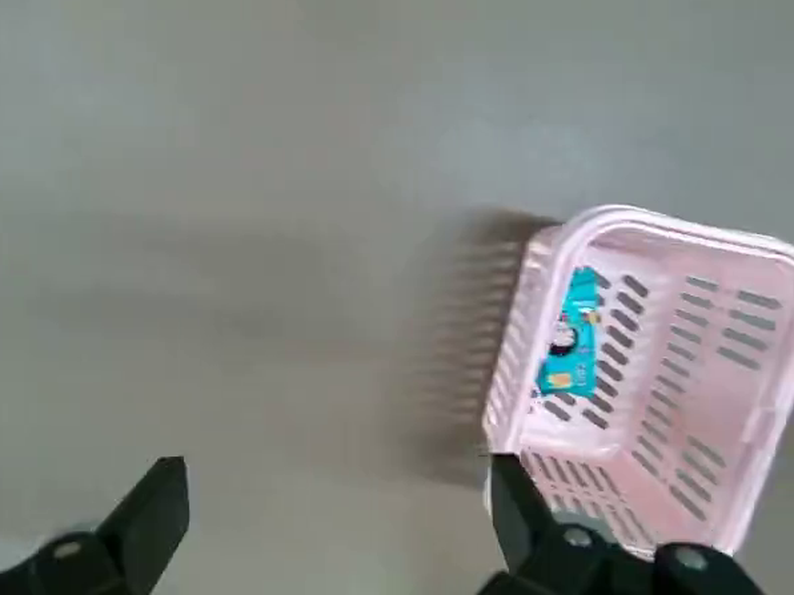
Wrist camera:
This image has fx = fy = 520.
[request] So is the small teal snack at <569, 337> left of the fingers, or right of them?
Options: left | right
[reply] right
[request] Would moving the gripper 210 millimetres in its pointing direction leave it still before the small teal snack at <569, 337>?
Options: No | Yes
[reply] Yes
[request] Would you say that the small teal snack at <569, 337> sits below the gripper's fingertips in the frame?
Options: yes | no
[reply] no
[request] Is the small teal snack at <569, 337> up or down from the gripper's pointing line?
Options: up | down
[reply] down
